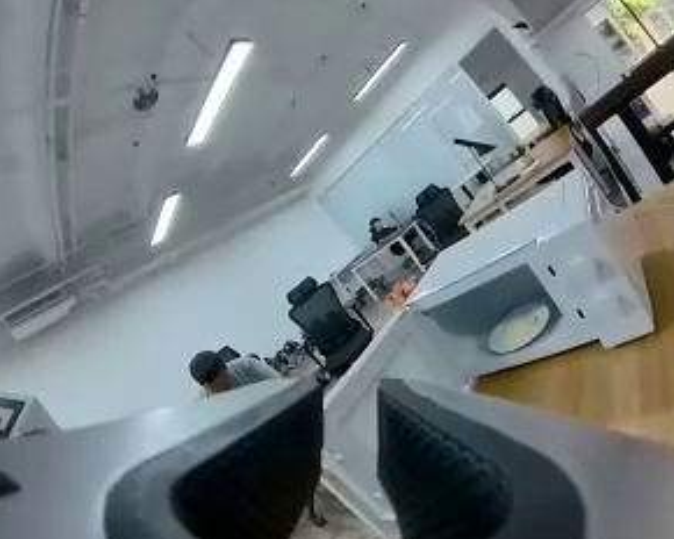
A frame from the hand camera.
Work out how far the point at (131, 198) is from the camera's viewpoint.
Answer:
approximately 4.53 m
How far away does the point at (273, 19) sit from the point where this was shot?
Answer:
approximately 3.18 m
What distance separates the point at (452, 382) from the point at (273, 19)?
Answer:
approximately 3.93 m
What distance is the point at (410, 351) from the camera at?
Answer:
approximately 0.74 m
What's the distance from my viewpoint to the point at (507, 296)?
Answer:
approximately 0.86 m
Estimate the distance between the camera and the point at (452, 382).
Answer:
approximately 0.77 m
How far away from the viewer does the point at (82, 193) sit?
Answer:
approximately 3.67 m
